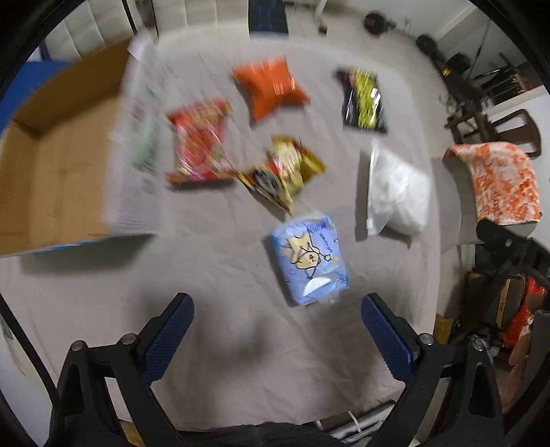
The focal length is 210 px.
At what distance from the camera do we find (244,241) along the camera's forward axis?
251mm

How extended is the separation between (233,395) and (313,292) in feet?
0.656

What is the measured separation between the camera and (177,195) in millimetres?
240

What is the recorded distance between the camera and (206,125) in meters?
0.232

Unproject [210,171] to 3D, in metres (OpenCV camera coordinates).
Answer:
(-0.076, -0.072, 0.229)

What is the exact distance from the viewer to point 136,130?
0.160 metres

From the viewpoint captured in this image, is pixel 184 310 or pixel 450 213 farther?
pixel 450 213

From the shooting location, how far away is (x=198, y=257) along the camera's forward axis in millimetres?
242

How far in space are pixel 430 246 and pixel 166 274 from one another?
1.299 ft

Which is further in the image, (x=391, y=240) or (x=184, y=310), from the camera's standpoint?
(x=391, y=240)

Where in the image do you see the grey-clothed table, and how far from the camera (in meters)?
[213,309], 0.241 meters

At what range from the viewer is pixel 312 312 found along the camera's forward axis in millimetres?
255

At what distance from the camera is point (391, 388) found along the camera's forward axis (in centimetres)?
26.6

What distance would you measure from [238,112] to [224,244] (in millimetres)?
179

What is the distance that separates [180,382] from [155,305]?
4.92 inches

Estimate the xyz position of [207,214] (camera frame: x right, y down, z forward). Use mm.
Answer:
(-83, -23, 246)

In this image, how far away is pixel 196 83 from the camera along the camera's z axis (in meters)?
0.241

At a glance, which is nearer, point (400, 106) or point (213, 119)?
point (213, 119)
